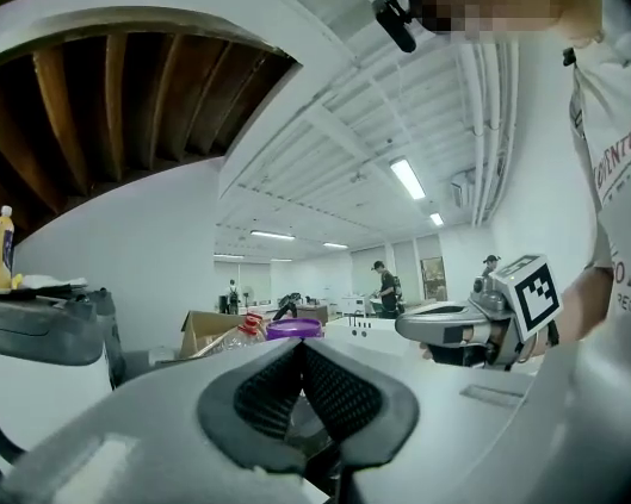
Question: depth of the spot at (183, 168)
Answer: 134.8 centimeters

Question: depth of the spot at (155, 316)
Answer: 105.8 centimeters

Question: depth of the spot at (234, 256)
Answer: 547.2 centimeters

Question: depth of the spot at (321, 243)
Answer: 562.5 centimeters

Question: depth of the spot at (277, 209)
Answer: 330.1 centimeters

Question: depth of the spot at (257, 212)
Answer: 339.6 centimeters

